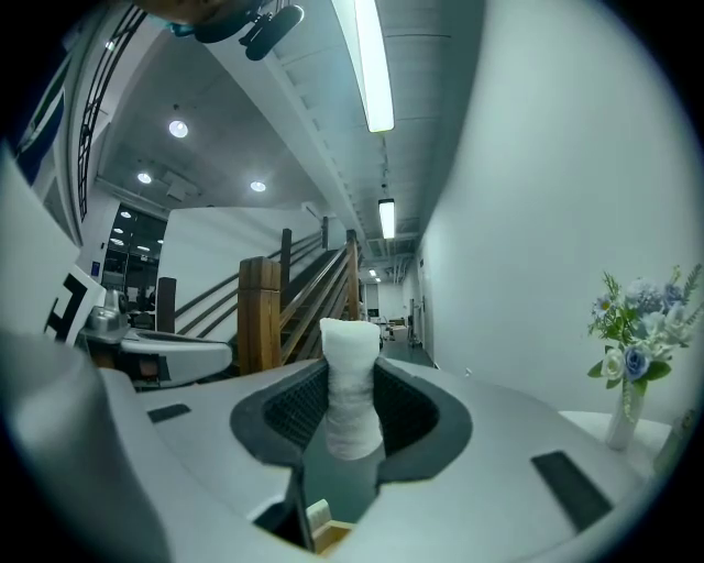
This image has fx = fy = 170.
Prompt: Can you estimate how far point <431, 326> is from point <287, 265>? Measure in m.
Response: About 2.83 m

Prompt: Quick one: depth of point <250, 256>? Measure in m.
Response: About 2.32 m

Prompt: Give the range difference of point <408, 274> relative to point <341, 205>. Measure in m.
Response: About 2.14 m

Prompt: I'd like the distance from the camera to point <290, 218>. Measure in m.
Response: About 3.43 m

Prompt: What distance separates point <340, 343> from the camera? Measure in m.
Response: About 0.10 m

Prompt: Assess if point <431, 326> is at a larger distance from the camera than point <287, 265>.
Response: No

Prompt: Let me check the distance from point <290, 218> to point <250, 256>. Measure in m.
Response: About 1.51 m

